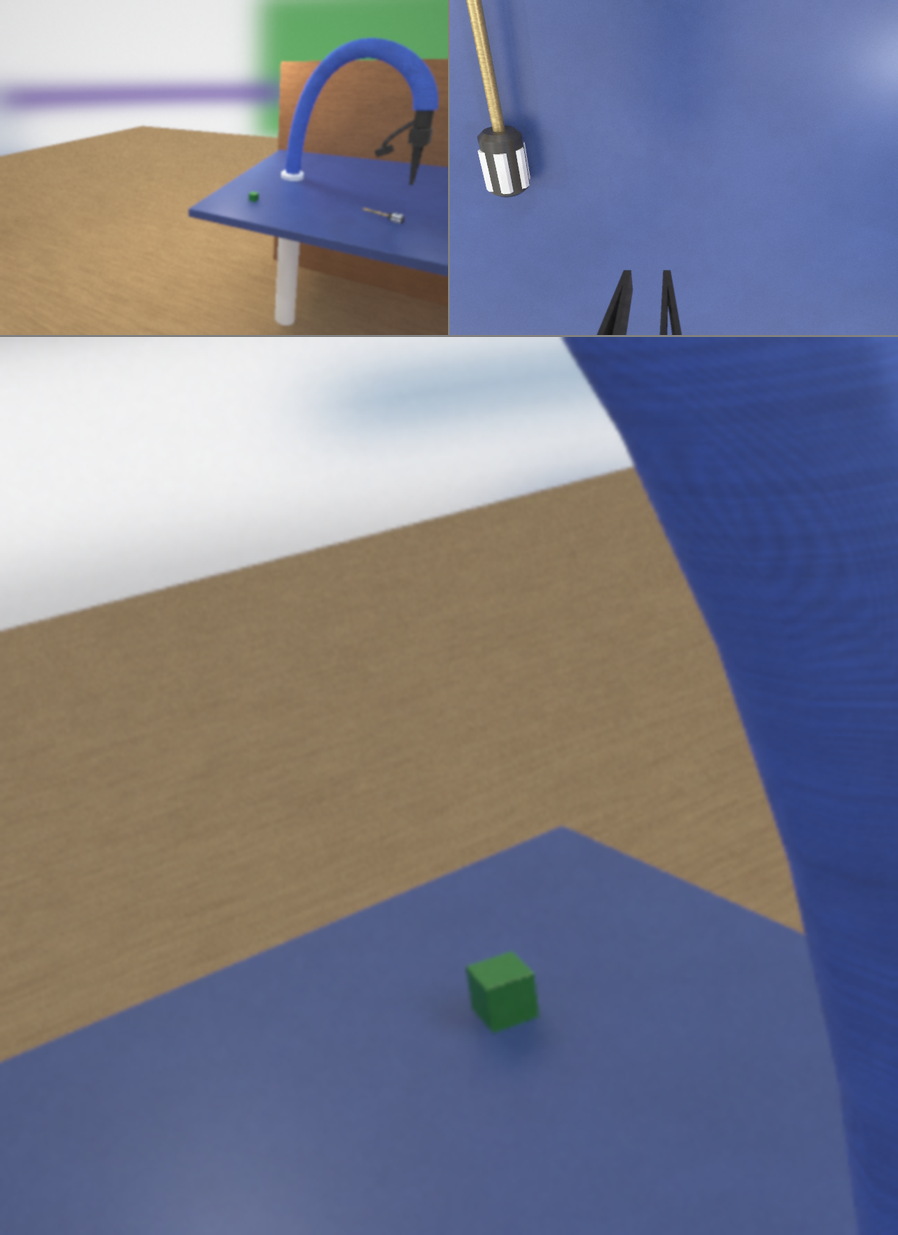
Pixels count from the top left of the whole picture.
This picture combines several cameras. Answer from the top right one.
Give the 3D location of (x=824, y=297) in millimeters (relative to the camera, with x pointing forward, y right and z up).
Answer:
(235, 122, -105)

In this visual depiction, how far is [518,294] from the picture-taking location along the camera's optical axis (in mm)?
245

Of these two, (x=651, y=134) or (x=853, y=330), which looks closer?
(x=651, y=134)

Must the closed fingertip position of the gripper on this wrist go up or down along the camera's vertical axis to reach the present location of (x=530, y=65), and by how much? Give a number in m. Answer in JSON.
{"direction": "up", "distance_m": 0.098}

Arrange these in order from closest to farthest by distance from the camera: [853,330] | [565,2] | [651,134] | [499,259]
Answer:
[565,2] < [651,134] < [499,259] < [853,330]

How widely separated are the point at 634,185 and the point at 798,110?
0.11 m

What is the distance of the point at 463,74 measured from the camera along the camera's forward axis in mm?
165

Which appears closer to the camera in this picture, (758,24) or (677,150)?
(758,24)

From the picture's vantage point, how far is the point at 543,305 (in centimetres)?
25.1

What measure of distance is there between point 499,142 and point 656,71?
0.09 metres

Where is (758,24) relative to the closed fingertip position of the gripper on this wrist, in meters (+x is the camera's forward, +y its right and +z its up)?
(0.043, 0.053, 0.115)

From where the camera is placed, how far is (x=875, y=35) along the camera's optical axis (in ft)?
0.49

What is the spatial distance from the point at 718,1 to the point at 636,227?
0.15 m

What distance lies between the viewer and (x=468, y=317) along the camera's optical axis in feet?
0.86

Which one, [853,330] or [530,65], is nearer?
[530,65]

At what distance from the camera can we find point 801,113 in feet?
0.55

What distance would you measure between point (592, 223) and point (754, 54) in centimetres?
15.4

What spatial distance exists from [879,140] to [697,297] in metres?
0.17

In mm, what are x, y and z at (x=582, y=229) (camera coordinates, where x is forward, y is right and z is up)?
(212, -67, -45)

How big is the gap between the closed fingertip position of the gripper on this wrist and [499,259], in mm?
179

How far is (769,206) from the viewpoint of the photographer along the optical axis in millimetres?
198

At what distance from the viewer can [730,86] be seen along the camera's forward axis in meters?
0.16

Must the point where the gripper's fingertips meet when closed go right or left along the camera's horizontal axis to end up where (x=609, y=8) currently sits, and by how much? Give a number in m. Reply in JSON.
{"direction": "left", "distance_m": 0.023}

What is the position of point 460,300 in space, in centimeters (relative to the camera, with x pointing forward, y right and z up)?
(25.1, -18.5, -11.6)

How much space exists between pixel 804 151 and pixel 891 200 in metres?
0.07

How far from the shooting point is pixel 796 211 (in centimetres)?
19.9

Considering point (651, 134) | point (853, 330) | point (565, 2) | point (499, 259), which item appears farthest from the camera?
point (853, 330)
